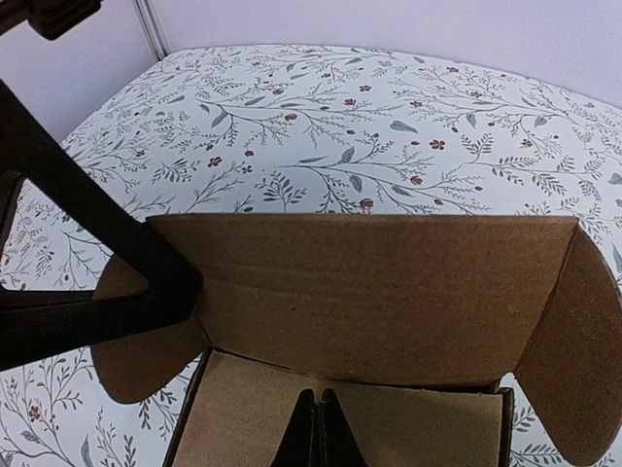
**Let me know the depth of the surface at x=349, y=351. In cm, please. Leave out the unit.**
8.9

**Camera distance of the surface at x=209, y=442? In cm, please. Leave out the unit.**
9.3

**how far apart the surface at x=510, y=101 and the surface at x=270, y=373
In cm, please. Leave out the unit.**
42.7

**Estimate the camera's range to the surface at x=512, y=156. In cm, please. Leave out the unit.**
29.3

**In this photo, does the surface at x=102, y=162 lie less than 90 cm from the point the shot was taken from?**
Yes

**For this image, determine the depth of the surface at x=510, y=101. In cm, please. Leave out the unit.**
35.4

